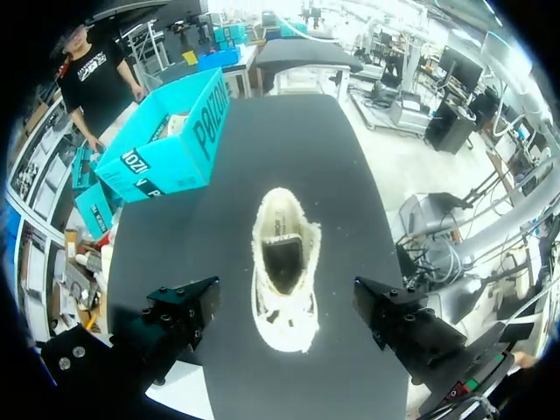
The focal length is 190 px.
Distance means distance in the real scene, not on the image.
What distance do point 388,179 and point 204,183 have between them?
4.342ft

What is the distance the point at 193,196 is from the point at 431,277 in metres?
1.18

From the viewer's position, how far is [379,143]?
1428 millimetres

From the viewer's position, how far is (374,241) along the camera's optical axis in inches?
12.70

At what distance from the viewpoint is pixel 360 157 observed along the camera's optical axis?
420 mm

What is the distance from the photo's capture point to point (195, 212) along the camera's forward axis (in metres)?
0.36

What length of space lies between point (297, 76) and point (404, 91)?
4.845 feet

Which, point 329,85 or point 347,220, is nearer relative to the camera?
point 347,220

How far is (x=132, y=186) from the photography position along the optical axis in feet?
1.07

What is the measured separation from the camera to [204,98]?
34.2cm

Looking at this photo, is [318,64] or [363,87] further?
[363,87]

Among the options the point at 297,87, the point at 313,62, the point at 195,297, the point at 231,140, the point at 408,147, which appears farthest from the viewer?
the point at 297,87

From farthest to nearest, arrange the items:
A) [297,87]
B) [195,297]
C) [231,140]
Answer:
[297,87], [231,140], [195,297]

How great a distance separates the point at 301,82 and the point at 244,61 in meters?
1.39

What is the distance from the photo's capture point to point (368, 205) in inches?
14.12

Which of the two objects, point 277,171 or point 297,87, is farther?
point 297,87

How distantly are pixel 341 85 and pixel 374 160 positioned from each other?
65.4 cm

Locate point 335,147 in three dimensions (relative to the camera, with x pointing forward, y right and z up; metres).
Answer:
(0.437, 0.131, 0.172)

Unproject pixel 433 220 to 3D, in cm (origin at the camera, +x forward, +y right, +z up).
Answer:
(77.4, 82.1, -2.8)

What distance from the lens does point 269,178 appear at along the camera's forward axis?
395mm

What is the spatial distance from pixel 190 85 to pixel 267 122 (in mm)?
333

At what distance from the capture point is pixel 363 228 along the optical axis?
0.34 m

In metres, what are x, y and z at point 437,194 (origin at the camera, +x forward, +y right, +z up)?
(0.802, 0.891, 0.118)
